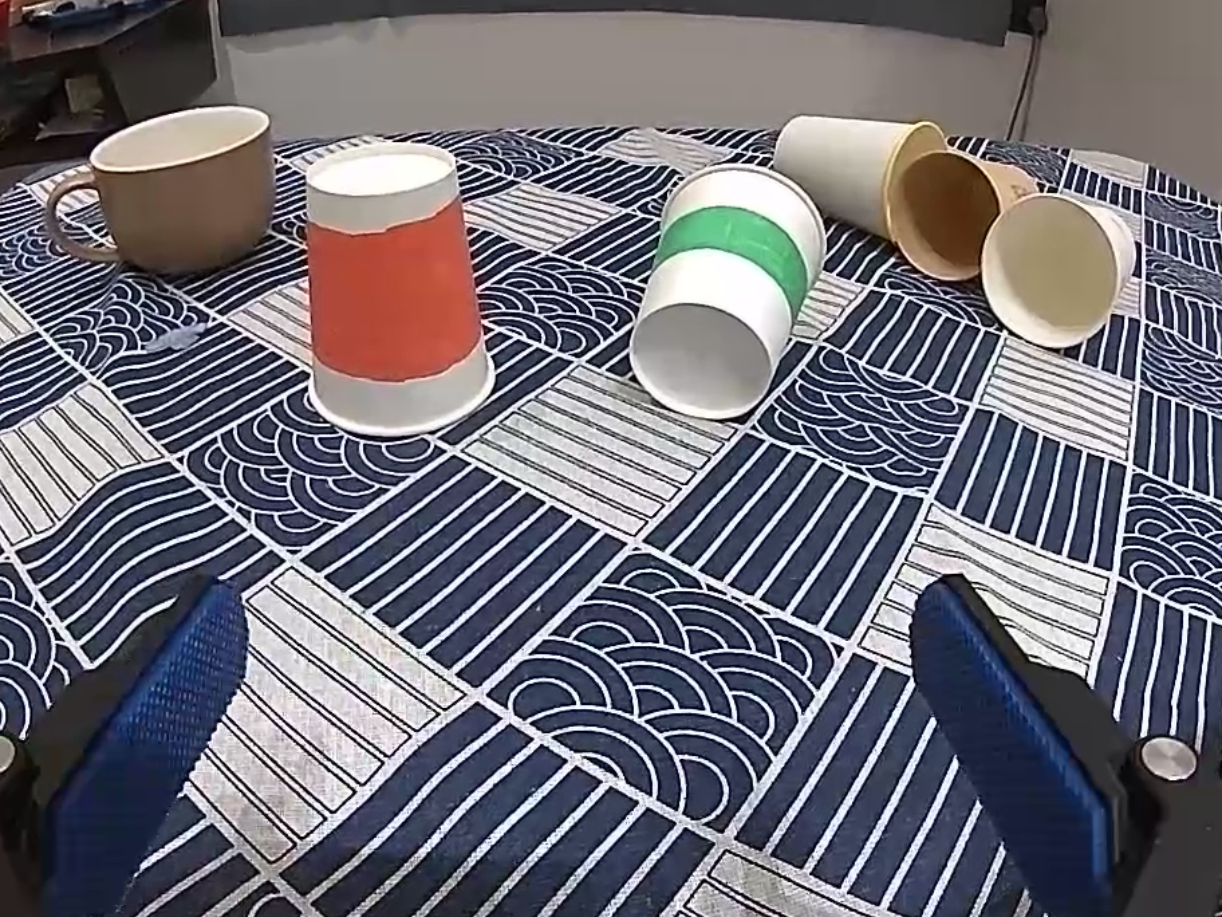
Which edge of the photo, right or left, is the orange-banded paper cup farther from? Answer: Right.
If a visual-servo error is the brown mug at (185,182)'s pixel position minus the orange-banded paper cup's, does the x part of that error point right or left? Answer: Left.
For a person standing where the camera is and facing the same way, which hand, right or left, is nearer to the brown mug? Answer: Left.
